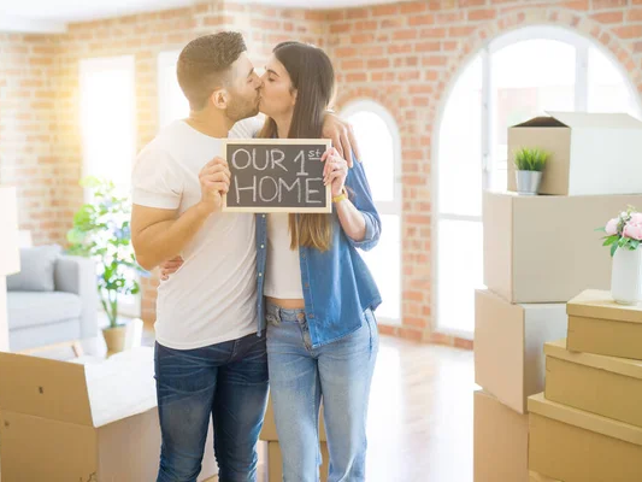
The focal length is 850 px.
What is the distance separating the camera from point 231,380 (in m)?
2.26

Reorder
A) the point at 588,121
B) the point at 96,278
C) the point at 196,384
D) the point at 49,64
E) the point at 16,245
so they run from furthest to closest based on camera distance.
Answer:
the point at 49,64 → the point at 96,278 → the point at 16,245 → the point at 588,121 → the point at 196,384

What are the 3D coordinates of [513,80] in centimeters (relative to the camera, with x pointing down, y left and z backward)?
(-104, -125, -554)

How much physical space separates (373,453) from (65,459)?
147 cm

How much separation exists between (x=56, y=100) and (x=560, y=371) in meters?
5.98

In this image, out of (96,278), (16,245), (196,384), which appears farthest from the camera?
(96,278)

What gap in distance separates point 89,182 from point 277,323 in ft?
13.6

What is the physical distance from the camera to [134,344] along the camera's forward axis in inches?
206

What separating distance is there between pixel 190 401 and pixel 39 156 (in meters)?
5.77

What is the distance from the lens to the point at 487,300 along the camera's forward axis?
119 inches

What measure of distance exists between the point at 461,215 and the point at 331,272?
3.86 meters

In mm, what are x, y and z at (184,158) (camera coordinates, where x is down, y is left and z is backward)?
(-208, 344, -2154)

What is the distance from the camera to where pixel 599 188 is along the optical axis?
112 inches

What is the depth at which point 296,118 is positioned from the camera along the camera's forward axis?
7.00 ft

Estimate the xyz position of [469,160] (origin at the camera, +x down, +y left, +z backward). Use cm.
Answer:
(-55, -101, -582)

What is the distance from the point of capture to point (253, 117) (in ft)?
7.74

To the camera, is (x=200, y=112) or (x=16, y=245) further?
(x=16, y=245)

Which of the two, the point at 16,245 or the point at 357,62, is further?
the point at 357,62

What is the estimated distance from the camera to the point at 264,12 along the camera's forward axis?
6089 millimetres

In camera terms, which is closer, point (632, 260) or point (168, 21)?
point (632, 260)

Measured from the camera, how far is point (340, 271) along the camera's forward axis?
7.16ft

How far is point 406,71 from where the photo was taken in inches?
237

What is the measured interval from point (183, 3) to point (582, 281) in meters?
4.23
